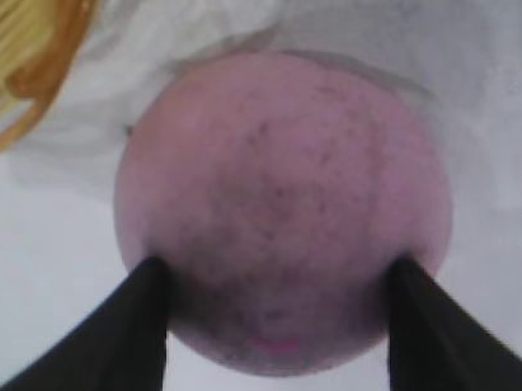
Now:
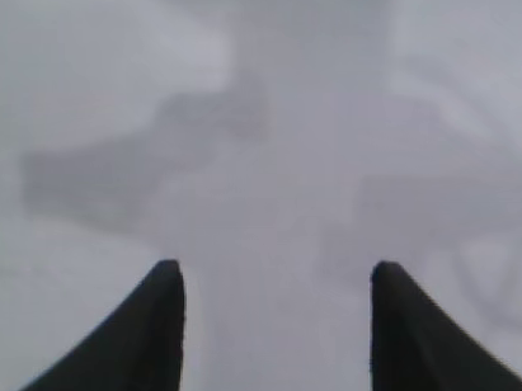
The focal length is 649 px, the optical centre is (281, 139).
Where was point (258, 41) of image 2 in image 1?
out of view
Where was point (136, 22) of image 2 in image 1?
out of view
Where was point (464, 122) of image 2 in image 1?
out of view
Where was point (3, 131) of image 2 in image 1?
out of view
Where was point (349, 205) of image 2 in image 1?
out of view
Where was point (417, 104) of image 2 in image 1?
out of view
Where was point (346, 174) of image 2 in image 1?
out of view
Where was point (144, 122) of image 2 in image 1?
out of view
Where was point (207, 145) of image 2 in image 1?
out of view
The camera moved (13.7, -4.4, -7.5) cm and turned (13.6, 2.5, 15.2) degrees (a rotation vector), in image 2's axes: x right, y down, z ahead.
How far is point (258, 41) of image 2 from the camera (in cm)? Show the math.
In image 1: out of view, so can't triangulate
Depth by eye ≈ 18.9 cm
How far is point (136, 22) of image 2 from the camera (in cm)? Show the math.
In image 1: out of view, so can't triangulate
Depth by eye ≈ 18.8 cm
